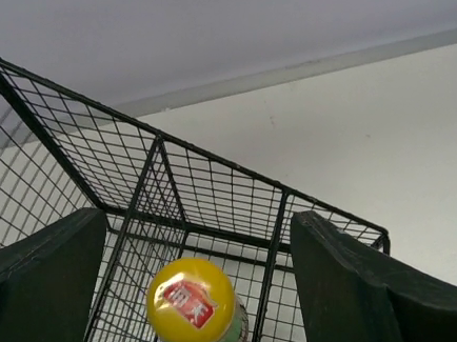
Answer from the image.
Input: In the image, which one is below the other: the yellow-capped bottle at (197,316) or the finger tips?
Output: The yellow-capped bottle at (197,316) appears below the finger tips in the image.
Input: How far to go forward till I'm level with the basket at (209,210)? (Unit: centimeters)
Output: Something like 14 cm.
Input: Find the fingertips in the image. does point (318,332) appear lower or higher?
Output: In the image, point (318,332) appears lower than the fingertips.
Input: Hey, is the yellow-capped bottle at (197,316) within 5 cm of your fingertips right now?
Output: Yes
